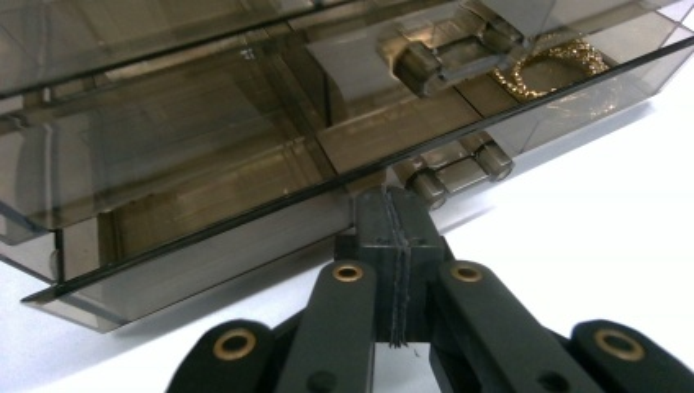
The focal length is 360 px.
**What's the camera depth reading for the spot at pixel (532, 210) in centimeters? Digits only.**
13.1

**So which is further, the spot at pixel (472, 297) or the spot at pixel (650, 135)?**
spot at pixel (650, 135)

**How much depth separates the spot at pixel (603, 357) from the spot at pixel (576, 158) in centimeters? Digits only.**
9.2

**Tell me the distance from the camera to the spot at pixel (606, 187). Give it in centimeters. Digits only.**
13.6

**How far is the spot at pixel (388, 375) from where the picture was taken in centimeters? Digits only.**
9.4

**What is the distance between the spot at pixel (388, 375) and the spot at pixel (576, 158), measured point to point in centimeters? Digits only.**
11.7

